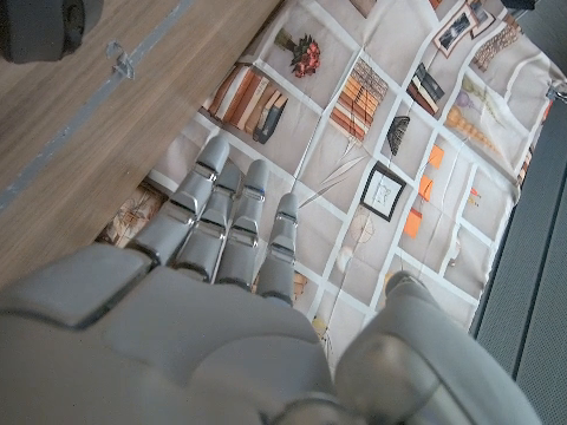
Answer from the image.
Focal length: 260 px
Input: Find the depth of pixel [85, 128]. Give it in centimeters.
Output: 25.9
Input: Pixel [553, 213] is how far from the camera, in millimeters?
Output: 1374
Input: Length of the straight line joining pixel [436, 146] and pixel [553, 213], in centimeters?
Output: 112.3
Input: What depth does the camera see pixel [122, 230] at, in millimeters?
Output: 472
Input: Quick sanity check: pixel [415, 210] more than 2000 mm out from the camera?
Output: no
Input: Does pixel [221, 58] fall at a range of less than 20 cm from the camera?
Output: no
